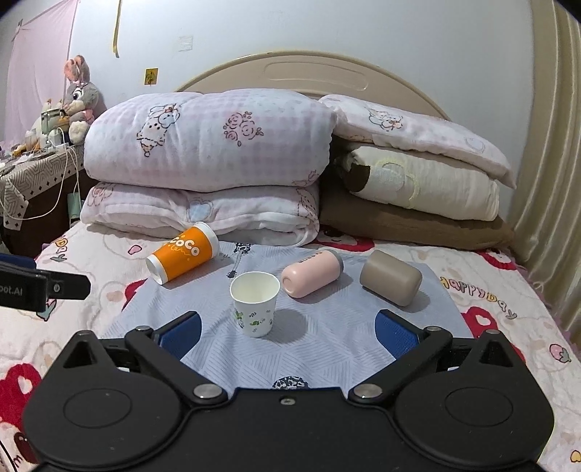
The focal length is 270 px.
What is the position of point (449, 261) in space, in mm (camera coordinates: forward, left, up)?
(631, -430, -28)

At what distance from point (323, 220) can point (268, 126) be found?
288 mm

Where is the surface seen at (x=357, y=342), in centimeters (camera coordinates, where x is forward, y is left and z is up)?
(37.8, -10.3, -13.7)

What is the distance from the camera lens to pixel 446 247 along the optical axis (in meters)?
0.687

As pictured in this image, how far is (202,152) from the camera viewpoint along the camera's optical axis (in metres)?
0.508

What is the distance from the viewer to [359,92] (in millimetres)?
862

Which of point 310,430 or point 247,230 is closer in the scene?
point 310,430

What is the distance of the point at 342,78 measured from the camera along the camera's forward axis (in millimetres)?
845

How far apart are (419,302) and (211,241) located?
41.3 cm

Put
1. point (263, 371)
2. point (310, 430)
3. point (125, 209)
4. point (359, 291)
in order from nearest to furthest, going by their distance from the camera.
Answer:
point (310, 430) < point (263, 371) < point (359, 291) < point (125, 209)

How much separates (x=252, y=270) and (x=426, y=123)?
1.933ft

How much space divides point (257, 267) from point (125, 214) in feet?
1.136

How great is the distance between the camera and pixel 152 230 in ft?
1.954

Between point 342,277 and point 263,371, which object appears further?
point 342,277

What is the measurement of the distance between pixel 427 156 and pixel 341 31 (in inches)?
25.38

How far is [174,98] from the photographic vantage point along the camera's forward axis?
1.804 feet

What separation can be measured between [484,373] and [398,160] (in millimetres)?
644

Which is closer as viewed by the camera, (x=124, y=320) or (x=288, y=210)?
(x=124, y=320)

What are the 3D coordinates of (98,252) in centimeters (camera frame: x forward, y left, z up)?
(52.4, 45.3, -0.2)

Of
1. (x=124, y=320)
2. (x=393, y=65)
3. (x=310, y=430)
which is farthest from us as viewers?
(x=393, y=65)

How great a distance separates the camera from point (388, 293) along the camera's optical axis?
448 mm

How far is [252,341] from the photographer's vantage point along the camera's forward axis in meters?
0.371

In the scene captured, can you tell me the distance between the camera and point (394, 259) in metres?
0.458
